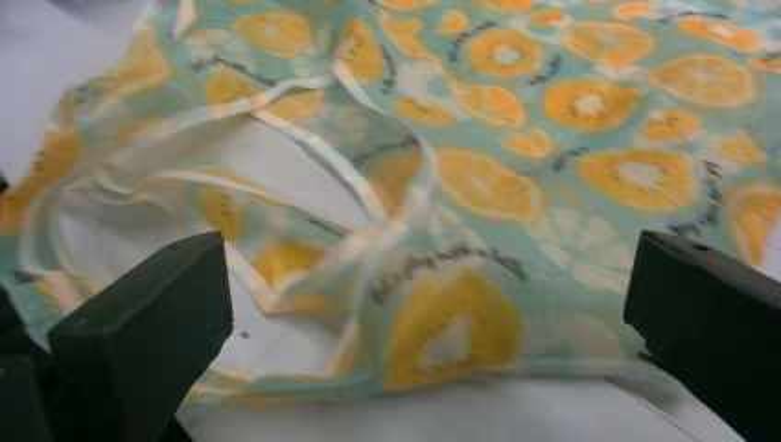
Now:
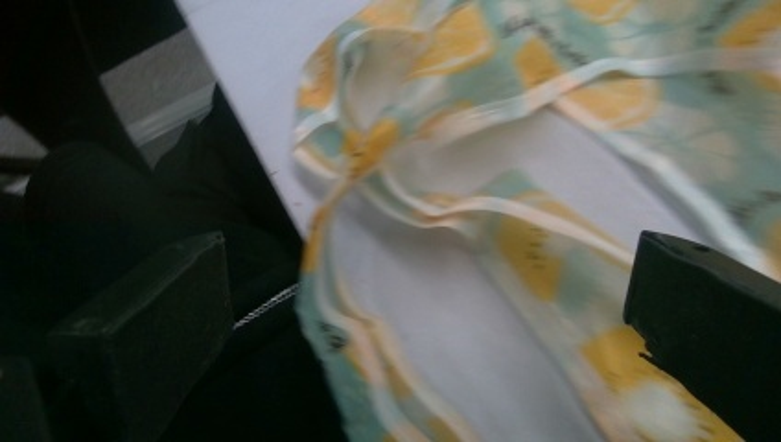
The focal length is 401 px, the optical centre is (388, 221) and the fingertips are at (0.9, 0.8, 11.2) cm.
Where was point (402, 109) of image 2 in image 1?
[81, 121]
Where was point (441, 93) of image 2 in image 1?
[117, 109]
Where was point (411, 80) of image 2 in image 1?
[92, 103]
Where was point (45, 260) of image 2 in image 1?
out of view
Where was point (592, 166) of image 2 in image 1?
[276, 150]
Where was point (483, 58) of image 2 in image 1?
[158, 84]
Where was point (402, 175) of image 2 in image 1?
[119, 176]
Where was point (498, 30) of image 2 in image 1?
[189, 67]
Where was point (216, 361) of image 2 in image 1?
out of view
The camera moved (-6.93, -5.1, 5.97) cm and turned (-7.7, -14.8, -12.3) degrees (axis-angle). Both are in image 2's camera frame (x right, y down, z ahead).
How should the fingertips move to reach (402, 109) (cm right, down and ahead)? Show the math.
In image 1: (81, 121)
Lens distortion: small
With the camera's turn undone = (81, 121) rotated by (7.7, 14.8, 12.3) degrees = (239, 32)
Disparity in x = 239 - 402 = -163 px
Pixels from centre = 239 - 388 = -149 px
Depth = (focal length * move right - pixels from centre * move ahead) / disparity = (401 * (-6.93) - (-149) * 5.97) / (-163) = (-2778.93 - (-889.53)) / (-163) = -1889.4 / (-163) = 11.6 cm
Right of the camera = (x - centre x) * depth / focal length = (402 - 388) * 11.6 / 401 = 0.4 cm
Down from the camera = (y - centre y) * depth / focal length = (109 - 221) * 11.6 / 401 = -3.2 cm
From the fingertips = (right, down, depth) - fingertips = (0.4, -3.2, 11.6) - (0.9, 0.8, 11.2) = (-0.5, -4.0, 0.4) cm
Is that point where the fingertips would close? no
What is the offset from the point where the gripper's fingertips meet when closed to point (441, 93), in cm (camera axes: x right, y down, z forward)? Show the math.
In image 1: (117, 109)
Lens distortion: small
With the camera's turn undone = (117, 109) rotated by (7.7, 14.8, 12.3) degrees = (270, 24)
Disparity in x = 270 - 441 = -171 px
Pixels from centre = 270 - 388 = -118 px
Depth = (focal length * move right - pixels from centre * move ahead) / disparity = (401 * (-6.93) - (-118) * 5.97) / (-171) = (-2778.93 - (-704.46)) / (-171) = -2074.47 / (-171) = 12.1 cm
Right of the camera = (x - centre x) * depth / focal length = (441 - 388) * 12.1 / 401 = 1.6 cm
Down from the camera = (y - centre y) * depth / focal length = (93 - 221) * 12.1 / 401 = -3.9 cm
From the fingertips = (right, down, depth) - fingertips = (1.6, -3.9, 12.1) - (0.9, 0.8, 11.2) = (0.7, -4.7, 0.9) cm
Is that point where the fingertips would close? no
